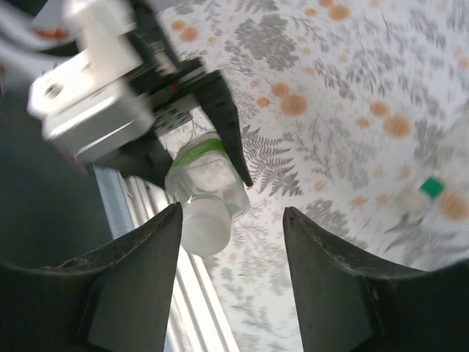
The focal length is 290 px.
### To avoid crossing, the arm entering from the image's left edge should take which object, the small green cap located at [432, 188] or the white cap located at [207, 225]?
The white cap.

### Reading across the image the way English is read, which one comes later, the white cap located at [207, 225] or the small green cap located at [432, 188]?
The small green cap.

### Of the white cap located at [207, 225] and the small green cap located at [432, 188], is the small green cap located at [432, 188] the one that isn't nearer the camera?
Yes.

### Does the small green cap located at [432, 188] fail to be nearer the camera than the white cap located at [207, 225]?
Yes.

